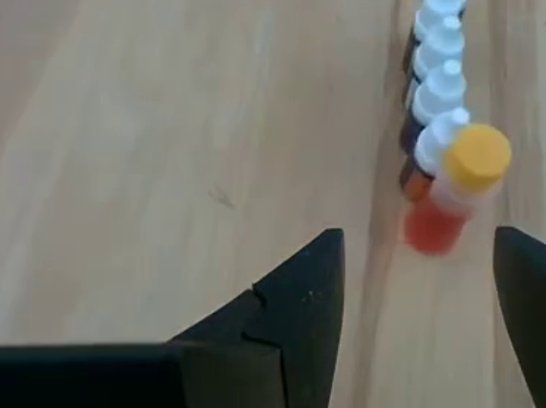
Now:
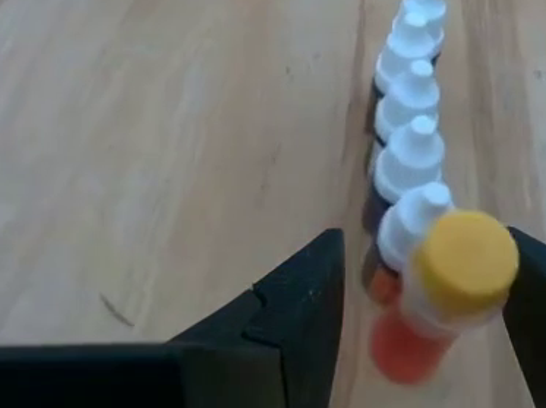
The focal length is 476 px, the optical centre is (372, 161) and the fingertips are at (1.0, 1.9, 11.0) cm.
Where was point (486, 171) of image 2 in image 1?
[498, 102]
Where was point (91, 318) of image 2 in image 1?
[203, 205]
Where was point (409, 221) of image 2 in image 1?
[439, 135]
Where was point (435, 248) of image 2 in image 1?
[458, 148]
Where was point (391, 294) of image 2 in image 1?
[422, 191]
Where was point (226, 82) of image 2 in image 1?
[288, 28]
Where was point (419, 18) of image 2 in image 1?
out of view
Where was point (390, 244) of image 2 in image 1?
[424, 154]
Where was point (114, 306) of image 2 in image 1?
[223, 192]
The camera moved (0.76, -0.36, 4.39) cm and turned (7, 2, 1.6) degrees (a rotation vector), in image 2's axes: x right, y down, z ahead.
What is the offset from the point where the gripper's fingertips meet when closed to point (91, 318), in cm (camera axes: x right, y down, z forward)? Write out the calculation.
Same point in image 1: (203, 205)
Lens distortion: small
Without the rotation = (203, 205) rotated by (-7, -2, -1.6) degrees = (183, 271)
Disparity in x = 183 - 91 = 92 px
Pixels from centre = 183 - 372 = -189 px
Depth = (focal length * move right - pixels from centre * move ahead) / disparity = (476 * 0.76 - (-189) * 4.39) / 92 = (361.76 - (-829.71)) / 92 = 1191.47 / 92 = 13.0 cm
Right of the camera = (x - centre x) * depth / focal length = (91 - 372) * 13.0 / 476 = -7.7 cm
Down from the camera = (y - centre y) * depth / focal length = (318 - 161) * 13.0 / 476 = 4.3 cm
Offset = (right, down, depth) - fingertips = (-7.7, 4.3, 13.0) - (1.0, 1.9, 11.0) = (-8.7, 2.4, 2.0) cm
Between the fingers? no
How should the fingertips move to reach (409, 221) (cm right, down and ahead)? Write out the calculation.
Same point in image 1: (439, 135)
Lens distortion: small
Without the rotation = (439, 135) rotated by (-7, -2, -1.6) degrees = (422, 192)
Disparity in y = 192 - 221 = -29 px
Pixels from centre = 192 - 161 = 31 px
Depth = (focal length * move down - pixels from centre * move ahead) / disparity = (476 * (-0.36) - 31 * 4.39) / (-29) = (-171.36 - 136.09) / (-29) = -307.45 / (-29) = 10.6 cm
Right of the camera = (x - centre x) * depth / focal length = (409 - 372) * 10.6 / 476 = 0.8 cm
Down from the camera = (y - centre y) * depth / focal length = (221 - 161) * 10.6 / 476 = 1.3 cm
Offset = (right, down, depth) - fingertips = (0.8, 1.3, 10.6) - (1.0, 1.9, 11.0) = (-0.2, -0.6, -0.4) cm
Between the fingers? yes
